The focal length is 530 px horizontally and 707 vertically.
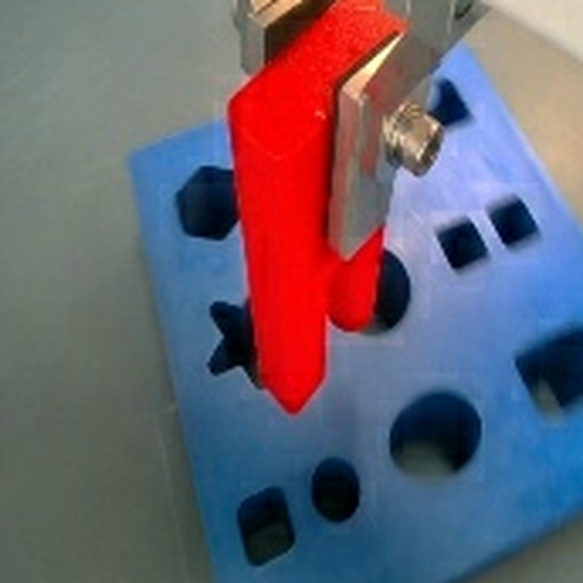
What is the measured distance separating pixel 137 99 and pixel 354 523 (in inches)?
11.60

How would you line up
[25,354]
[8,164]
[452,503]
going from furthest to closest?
[8,164]
[25,354]
[452,503]

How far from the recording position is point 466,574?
22.7 cm

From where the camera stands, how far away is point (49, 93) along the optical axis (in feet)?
1.348

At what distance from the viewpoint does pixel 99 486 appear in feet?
0.947

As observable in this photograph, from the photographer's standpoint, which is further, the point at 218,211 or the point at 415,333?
the point at 218,211

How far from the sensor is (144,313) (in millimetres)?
332

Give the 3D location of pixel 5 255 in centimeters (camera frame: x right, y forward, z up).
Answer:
(-19.1, 35.0, 1.8)

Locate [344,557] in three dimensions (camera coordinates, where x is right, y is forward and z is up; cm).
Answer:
(2.3, 22.7, -8.6)

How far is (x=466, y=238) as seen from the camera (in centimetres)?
30.3

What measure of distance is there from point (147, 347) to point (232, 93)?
0.558 ft

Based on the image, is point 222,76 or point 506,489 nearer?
point 506,489

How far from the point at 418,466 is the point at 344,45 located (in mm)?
205

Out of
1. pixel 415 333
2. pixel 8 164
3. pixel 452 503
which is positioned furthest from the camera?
pixel 8 164

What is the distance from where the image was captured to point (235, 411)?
253mm

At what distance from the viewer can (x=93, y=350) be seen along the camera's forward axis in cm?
32.1

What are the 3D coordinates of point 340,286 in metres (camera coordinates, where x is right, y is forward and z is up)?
(0.017, 0.180, 0.001)

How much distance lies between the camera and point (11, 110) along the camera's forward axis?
15.89 inches

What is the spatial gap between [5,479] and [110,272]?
0.111 m

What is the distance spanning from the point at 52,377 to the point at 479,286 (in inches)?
9.76

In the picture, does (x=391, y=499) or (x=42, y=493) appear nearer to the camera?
(x=391, y=499)

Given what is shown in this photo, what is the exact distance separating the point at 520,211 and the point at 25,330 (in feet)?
0.993

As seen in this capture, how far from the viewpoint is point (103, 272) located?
34.4 cm
